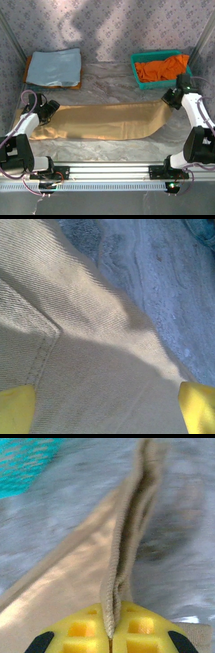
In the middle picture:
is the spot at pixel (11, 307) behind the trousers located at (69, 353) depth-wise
no
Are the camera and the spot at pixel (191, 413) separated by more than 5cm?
yes
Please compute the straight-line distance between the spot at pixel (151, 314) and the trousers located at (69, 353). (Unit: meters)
approximately 0.095m
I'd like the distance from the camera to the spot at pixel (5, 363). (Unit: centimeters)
approximately 11.8cm
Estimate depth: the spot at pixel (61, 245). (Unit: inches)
approximately 4.7in
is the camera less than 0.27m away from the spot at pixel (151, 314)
yes
